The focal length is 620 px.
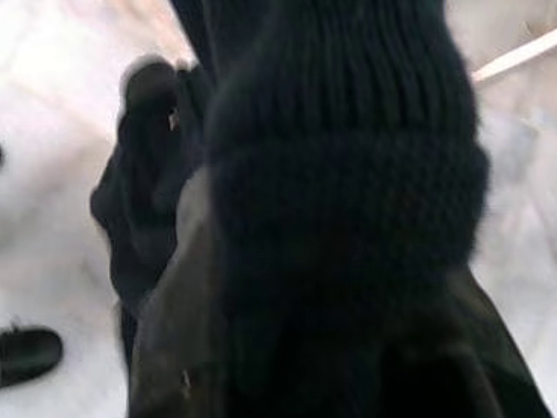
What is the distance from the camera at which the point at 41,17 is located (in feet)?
2.853

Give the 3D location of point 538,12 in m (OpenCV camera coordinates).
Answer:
(0.442, -0.334, 1.028)

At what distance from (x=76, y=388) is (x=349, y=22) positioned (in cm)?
78.7

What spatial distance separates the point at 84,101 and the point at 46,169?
0.113 metres

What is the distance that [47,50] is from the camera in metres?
0.858

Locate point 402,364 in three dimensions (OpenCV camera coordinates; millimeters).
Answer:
(12, 15, 63)

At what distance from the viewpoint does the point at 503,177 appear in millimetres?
955

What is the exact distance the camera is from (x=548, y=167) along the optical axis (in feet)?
3.180

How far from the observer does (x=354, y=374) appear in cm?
6.1

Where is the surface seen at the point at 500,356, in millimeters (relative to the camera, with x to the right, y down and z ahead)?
(23, 15, 66)

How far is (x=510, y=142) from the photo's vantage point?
96.8 centimetres

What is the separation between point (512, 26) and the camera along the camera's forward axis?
1.014 metres

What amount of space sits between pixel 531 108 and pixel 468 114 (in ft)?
3.340

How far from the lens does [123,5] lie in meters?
0.900

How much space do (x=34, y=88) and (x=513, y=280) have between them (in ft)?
2.461

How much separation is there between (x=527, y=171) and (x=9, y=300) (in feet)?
2.531

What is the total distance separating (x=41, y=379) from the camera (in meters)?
0.752
